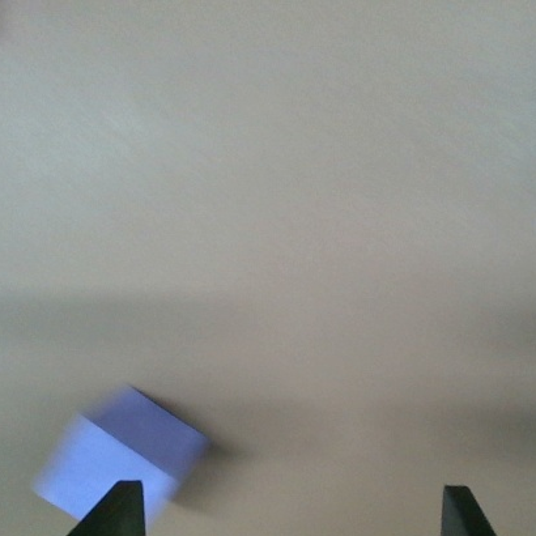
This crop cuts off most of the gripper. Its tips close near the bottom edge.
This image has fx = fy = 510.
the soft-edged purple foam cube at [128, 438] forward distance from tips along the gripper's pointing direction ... 125 millimeters.
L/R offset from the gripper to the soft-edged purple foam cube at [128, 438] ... 103 millimeters left.
